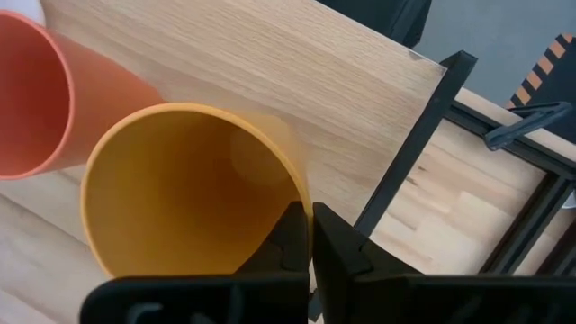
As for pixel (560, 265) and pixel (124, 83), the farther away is pixel (560, 265).
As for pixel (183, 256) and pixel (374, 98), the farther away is pixel (374, 98).
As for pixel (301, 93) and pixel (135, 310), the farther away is pixel (301, 93).
